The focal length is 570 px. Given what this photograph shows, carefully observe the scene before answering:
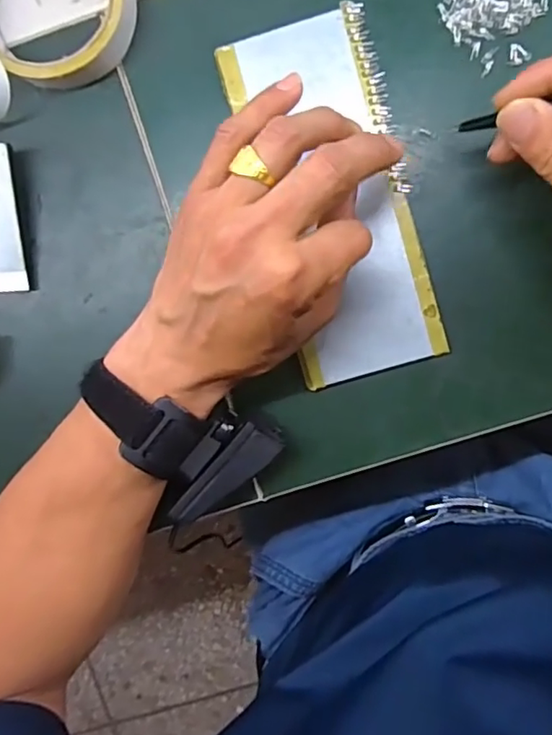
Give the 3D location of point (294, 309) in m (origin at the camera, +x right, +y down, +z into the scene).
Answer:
(0.008, -0.026, 0.237)

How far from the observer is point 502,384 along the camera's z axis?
31.8 centimetres

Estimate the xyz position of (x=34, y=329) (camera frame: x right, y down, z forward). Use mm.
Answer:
(-144, -25, 352)

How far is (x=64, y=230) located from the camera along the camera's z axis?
342 millimetres

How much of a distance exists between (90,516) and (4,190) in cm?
18.9

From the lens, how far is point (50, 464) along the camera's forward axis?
0.306 meters

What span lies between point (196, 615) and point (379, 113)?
3.540 feet

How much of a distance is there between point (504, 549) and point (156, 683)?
99.6 cm

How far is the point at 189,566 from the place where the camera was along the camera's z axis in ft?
3.748

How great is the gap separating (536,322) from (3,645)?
1.071 ft

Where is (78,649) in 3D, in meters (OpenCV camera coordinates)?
(-0.104, 0.148, 0.321)

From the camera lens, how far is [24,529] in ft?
1.009

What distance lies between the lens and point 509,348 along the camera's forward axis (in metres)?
0.314

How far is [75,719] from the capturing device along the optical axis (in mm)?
1180

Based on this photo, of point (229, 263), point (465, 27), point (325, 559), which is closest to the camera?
point (229, 263)

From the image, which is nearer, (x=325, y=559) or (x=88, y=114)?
(x=88, y=114)

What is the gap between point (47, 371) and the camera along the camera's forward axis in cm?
36.1

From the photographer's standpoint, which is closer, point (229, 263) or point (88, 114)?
point (229, 263)

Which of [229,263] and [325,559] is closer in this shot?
[229,263]

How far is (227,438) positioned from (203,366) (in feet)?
0.181

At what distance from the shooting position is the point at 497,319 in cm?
31.3

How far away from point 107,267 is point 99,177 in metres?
0.053

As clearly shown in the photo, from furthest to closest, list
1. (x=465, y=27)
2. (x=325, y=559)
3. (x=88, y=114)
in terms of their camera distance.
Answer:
(x=325, y=559)
(x=88, y=114)
(x=465, y=27)
